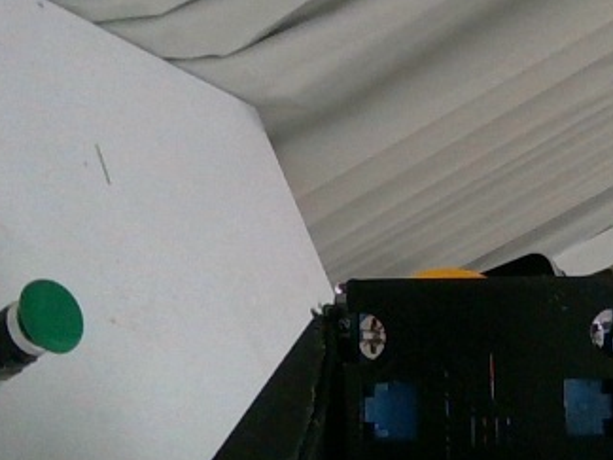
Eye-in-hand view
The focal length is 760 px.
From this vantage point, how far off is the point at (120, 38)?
773 millimetres
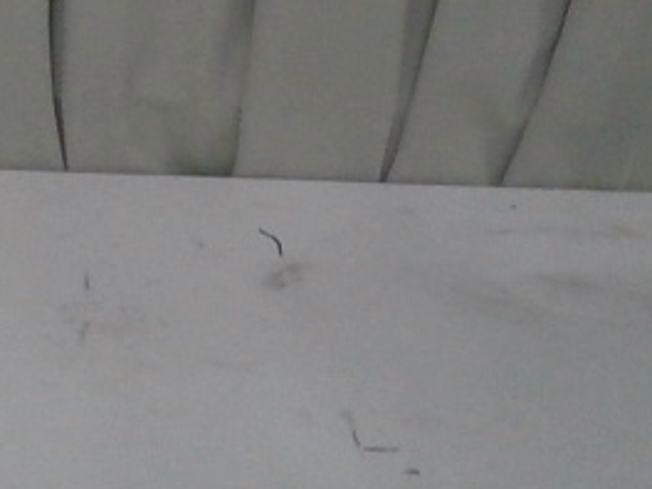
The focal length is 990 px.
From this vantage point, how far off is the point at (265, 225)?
652 millimetres
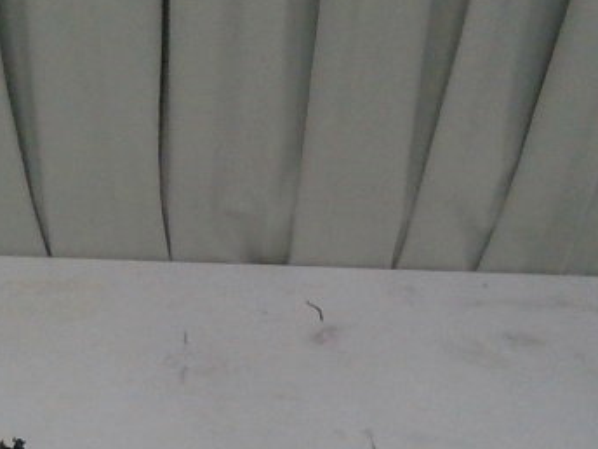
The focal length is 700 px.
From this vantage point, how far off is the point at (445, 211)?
683 millimetres
